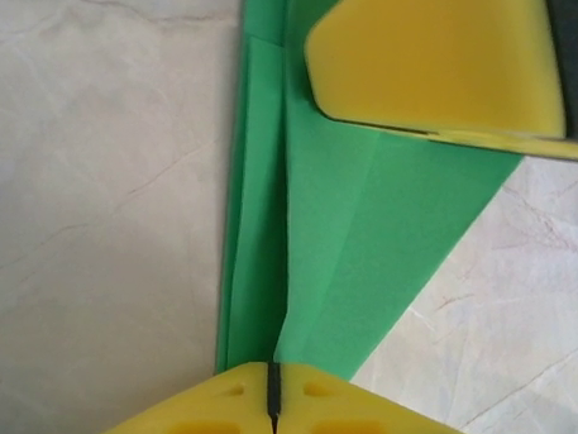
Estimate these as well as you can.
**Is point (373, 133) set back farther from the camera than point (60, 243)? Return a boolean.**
true

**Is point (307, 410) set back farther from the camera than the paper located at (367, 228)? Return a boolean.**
false

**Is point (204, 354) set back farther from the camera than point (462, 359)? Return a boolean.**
false

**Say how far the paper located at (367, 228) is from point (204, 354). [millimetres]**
45

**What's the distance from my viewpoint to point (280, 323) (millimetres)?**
96

